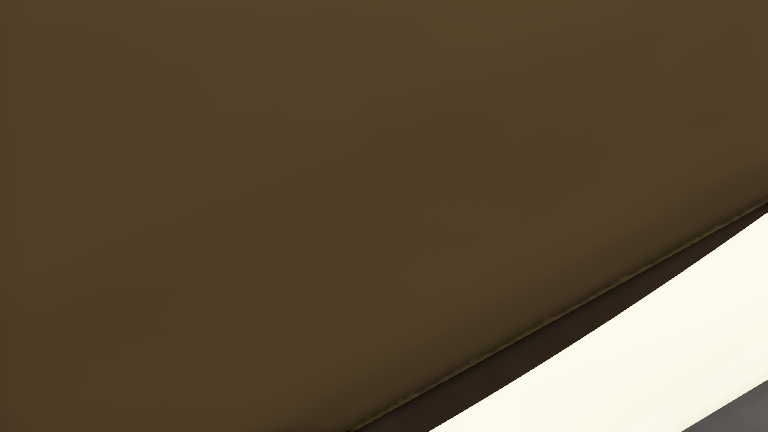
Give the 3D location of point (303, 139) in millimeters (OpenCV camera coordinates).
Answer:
(-21, -20, 175)

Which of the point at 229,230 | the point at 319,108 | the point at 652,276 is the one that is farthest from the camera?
the point at 652,276

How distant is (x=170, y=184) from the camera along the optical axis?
164 millimetres

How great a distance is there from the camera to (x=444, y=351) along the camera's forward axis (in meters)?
0.40

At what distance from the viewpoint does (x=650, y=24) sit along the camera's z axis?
21.3cm

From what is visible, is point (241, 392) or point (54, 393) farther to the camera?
point (241, 392)

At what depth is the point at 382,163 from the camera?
0.665 feet

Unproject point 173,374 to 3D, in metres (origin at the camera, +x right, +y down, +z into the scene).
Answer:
(-0.077, 0.058, 0.249)

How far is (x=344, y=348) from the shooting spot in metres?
0.32

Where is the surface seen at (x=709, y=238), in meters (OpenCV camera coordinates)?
(0.230, 0.016, 0.482)

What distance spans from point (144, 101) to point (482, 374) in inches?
14.02

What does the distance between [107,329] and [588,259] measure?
27.6cm

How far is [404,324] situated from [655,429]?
0.689ft

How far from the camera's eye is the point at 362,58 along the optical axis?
0.16 metres

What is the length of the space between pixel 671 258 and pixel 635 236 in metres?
0.10

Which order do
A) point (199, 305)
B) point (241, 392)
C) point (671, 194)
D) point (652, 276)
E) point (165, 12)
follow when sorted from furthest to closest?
point (652, 276), point (671, 194), point (241, 392), point (199, 305), point (165, 12)

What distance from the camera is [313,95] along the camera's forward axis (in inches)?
6.43

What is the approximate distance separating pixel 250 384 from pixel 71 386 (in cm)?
8.8

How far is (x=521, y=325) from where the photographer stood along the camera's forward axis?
44.0 centimetres

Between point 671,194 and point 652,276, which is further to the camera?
point 652,276

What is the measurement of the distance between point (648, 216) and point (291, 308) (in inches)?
8.89

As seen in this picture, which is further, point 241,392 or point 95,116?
point 241,392

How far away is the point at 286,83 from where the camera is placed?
156 mm
